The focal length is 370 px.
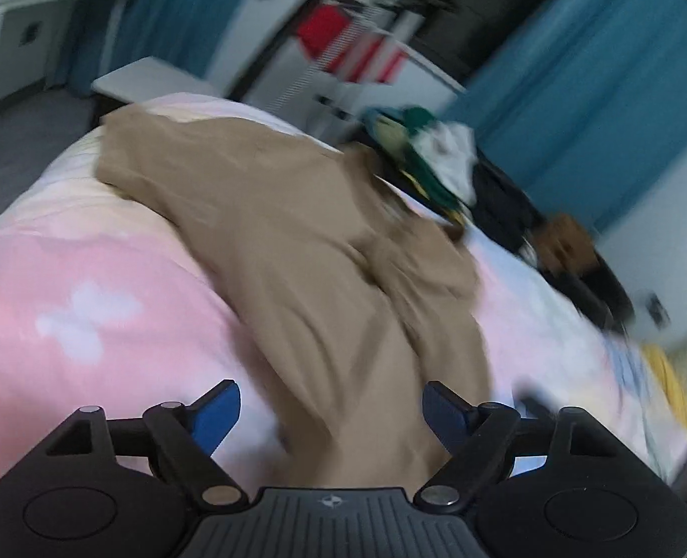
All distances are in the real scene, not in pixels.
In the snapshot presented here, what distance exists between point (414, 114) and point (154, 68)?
106.1 cm

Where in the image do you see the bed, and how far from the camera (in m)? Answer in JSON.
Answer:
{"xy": [54, 309], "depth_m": 0.197}

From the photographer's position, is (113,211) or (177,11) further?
(177,11)

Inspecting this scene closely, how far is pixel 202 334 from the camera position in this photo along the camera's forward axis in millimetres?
259

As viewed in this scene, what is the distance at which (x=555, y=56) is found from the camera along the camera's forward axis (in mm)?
1327

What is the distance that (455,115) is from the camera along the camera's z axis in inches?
63.93

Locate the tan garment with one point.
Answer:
(329, 269)

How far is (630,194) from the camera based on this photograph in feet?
5.874

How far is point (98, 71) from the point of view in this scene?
1354 millimetres

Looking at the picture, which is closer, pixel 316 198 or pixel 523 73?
pixel 316 198

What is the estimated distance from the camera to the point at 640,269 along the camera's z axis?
167.4 centimetres

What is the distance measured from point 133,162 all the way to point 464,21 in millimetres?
1876

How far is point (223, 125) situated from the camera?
40.8cm

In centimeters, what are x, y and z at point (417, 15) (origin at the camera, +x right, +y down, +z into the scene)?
(23.6, -81.3, 91.4)

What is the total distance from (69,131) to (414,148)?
4.808ft

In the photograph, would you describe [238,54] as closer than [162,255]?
No

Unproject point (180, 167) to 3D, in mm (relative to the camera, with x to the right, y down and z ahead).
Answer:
(-165, -116, 341)

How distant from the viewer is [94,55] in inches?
51.08

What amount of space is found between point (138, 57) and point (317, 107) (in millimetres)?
1074
